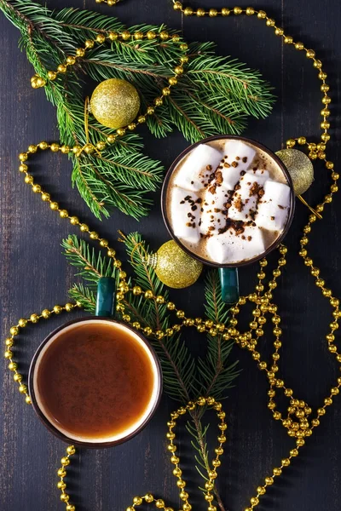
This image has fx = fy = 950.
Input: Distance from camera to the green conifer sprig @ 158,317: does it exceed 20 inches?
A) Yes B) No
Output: A
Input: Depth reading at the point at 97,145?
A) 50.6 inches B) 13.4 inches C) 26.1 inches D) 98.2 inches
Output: C
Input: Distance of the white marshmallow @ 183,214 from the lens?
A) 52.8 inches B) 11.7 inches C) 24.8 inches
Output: C
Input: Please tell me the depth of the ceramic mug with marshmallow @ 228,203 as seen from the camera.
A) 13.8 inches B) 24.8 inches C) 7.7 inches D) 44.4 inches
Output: B
